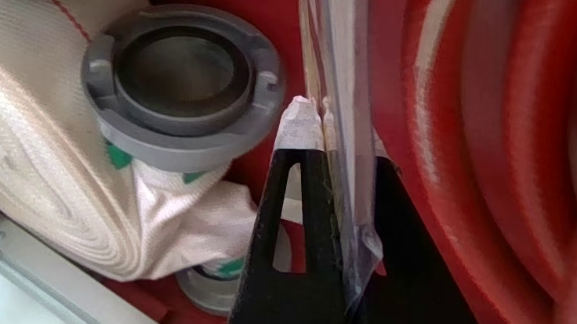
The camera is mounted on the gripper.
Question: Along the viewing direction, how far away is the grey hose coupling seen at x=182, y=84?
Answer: 282 millimetres

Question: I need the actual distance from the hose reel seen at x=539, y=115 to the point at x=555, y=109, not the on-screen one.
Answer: 5 millimetres

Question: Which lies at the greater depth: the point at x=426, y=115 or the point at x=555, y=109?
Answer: The point at x=426, y=115

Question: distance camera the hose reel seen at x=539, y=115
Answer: 163 millimetres

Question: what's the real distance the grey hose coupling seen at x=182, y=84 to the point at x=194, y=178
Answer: 55 millimetres

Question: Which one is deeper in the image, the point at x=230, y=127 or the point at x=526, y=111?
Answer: The point at x=230, y=127

